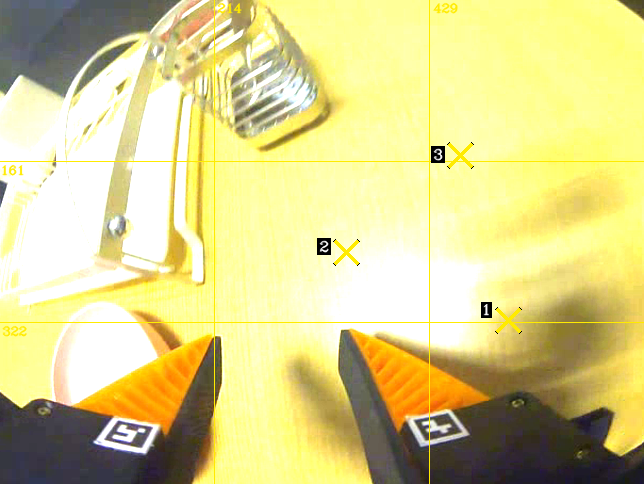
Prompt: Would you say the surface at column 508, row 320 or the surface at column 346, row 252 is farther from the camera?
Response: The surface at column 346, row 252

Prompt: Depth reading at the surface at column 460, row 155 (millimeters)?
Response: 176 millimeters

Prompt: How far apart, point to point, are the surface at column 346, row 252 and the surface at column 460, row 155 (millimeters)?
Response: 88 millimeters

